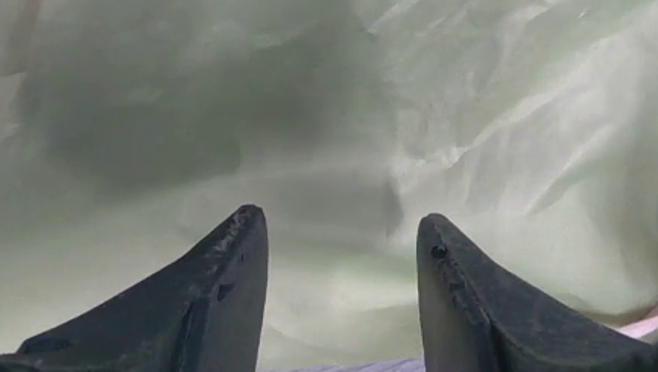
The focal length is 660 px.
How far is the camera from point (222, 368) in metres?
0.097

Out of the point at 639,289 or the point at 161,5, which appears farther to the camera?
the point at 639,289

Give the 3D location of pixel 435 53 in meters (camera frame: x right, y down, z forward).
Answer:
(0.031, -0.038, 0.186)

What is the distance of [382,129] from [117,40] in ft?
0.251

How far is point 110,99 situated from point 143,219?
0.111ft

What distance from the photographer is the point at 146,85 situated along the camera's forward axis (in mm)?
178

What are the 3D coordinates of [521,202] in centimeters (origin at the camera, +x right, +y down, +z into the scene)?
(5.9, 0.5, 19.9)

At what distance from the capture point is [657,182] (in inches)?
8.00

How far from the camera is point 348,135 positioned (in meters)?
0.187

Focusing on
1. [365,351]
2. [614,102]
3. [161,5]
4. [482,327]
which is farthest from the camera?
[365,351]

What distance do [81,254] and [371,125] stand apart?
8.6 cm

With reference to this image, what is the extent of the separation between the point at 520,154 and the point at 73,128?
0.419 feet

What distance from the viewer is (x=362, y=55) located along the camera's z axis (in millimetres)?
182

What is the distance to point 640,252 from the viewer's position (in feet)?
0.679

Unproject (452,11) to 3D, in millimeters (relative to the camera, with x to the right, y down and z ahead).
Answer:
(35, -50, 184)

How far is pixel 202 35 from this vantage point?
177 millimetres

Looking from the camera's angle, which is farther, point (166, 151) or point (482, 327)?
point (166, 151)

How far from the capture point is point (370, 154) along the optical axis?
189 mm

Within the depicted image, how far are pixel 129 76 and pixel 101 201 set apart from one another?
0.034 m

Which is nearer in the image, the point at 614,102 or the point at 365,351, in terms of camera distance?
the point at 614,102

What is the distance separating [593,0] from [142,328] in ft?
0.536

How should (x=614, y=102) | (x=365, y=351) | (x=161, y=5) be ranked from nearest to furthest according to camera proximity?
(x=161, y=5) < (x=614, y=102) < (x=365, y=351)

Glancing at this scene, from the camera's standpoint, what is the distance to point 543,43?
18.9 centimetres
